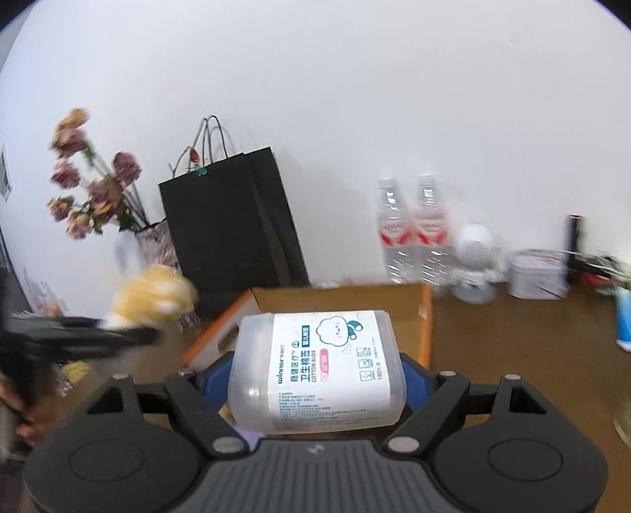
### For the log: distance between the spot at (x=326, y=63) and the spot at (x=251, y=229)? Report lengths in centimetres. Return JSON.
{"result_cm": 34.2}

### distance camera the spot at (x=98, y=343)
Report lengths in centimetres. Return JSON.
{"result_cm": 19.4}

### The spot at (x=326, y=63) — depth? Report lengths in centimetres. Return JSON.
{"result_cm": 47.0}

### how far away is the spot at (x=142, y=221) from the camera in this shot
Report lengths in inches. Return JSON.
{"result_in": 24.2}

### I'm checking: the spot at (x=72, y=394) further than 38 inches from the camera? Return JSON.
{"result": false}

